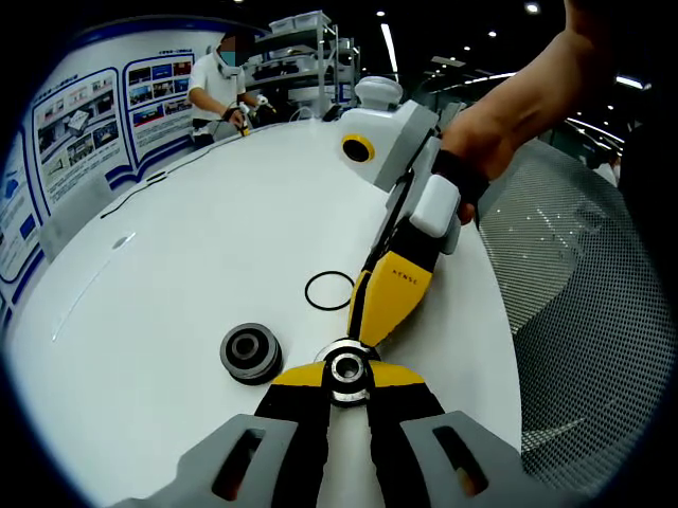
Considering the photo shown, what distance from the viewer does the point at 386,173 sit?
16.8 cm

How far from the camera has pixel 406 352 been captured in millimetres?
145

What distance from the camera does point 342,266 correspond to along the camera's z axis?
216 millimetres

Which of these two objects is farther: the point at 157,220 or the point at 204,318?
the point at 157,220

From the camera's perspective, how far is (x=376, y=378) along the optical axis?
0.289ft

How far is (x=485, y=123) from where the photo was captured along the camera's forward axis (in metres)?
0.128

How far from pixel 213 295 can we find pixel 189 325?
0.039 meters

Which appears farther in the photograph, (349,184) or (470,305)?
(349,184)

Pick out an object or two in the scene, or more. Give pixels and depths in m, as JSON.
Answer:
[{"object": "small metal wheel", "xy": [349, 368], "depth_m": 0.125}]

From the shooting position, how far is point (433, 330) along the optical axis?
6.23 inches

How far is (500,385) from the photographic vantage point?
0.375 ft

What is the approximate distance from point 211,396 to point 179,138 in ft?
8.872

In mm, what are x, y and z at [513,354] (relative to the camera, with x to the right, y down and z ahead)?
(138, 77, 132)

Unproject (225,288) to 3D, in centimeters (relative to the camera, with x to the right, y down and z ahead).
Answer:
(-11.4, 2.8, 19.4)

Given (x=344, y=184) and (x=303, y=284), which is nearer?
(x=303, y=284)

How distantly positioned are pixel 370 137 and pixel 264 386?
0.620 feet

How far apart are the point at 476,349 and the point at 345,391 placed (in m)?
0.105

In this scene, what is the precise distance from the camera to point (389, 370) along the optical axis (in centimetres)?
9.3
